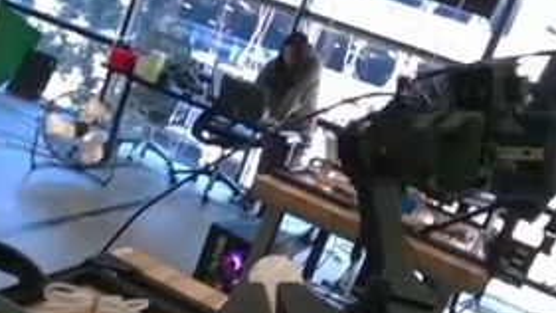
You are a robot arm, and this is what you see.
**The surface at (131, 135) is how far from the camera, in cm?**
Approx. 499.0 cm

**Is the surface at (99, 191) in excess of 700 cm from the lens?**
Nope

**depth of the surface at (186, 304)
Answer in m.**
Approx. 0.836 m

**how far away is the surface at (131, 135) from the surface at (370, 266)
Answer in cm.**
Approx. 443.7 cm

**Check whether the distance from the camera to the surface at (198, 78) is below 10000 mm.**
Yep

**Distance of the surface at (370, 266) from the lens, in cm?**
Approx. 74.8 cm

